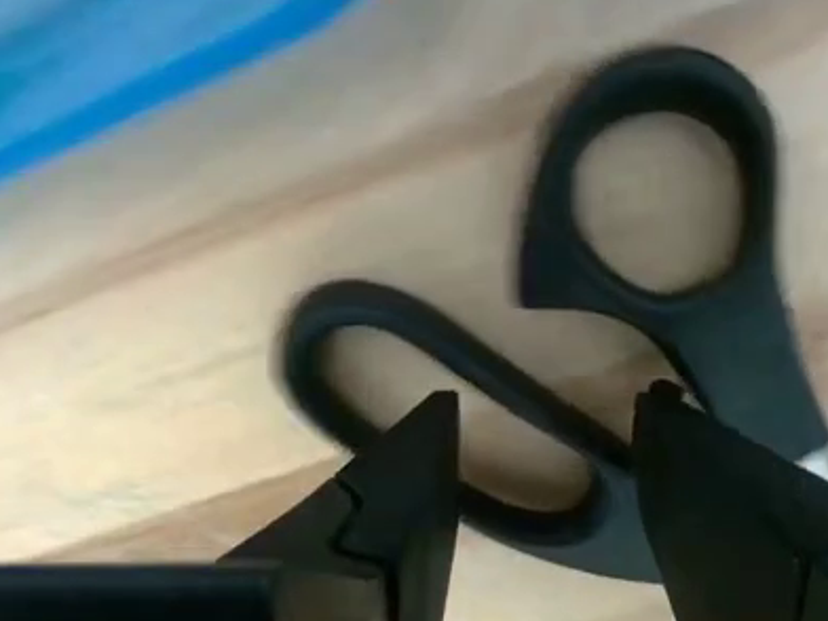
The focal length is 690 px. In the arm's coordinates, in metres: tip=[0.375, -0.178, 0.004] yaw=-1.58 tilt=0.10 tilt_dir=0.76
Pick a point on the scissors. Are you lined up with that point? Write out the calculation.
Scissors: at (719, 326)
Going straight down, the gripper lands at: (537, 406)
Gap right in the image: about 0.028 m
Gap up in the image: about 0.015 m
Image right, in the arm's axes = (cos(yaw), sin(yaw)) = (cos(-1.58), sin(-1.58)) = (-0.009, -1.000)
Image up, in the arm's axes = (-sin(yaw), cos(yaw)) = (1.000, -0.009)
Move = gap right * image right + gap up * image up = 0.028 * (-0.009, -1.000) + 0.015 * (1.000, -0.009) = (0.015, -0.028) m
Goal = tip + move = (0.375, -0.178) + (0.015, -0.028) = (0.390, -0.206) m
Length of the move = sqrt(0.015^2 + (-0.028)^2) = 0.032 m
Lined up (within 0.02 m)? 0.032 >= 0.02, so no
